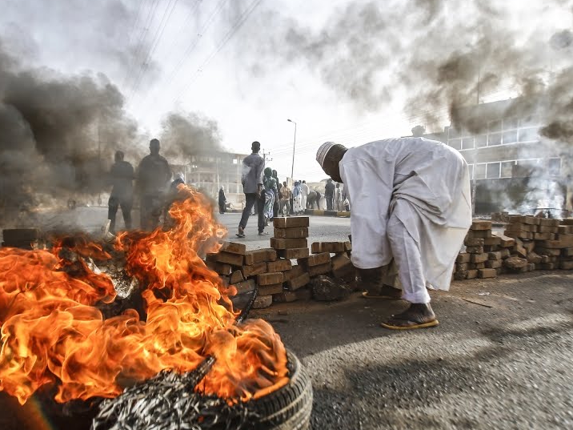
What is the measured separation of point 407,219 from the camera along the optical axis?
130 inches

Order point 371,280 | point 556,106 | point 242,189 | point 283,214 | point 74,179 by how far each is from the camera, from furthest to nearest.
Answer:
point 283,214 → point 556,106 → point 242,189 → point 74,179 → point 371,280

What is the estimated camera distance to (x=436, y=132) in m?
17.7

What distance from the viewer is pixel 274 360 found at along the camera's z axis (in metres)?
1.77

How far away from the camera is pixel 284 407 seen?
156cm

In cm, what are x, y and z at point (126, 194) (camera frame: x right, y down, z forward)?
(-223, -28, 565)

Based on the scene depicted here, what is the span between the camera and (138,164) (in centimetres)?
560

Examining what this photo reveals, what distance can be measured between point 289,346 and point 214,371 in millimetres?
1186

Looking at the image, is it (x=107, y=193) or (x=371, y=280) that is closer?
(x=371, y=280)

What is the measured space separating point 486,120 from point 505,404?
50.9 ft

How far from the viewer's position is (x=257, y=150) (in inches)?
350

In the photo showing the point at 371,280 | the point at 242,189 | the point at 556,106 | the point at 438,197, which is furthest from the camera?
the point at 556,106

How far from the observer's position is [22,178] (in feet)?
14.9

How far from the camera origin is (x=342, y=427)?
177cm

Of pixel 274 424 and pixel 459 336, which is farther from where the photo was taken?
pixel 459 336

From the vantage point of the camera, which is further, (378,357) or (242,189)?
(242,189)

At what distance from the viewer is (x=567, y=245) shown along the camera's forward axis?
5637mm

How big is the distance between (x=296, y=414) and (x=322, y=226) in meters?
11.9

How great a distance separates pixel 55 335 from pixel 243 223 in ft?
23.9

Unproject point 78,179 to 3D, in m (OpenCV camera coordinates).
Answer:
(-2.64, -0.45, 5.20)

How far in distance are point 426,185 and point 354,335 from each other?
58.0 inches

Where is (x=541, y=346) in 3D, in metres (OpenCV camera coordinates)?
(1.89, 0.97, 2.63)

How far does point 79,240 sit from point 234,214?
18.2 metres
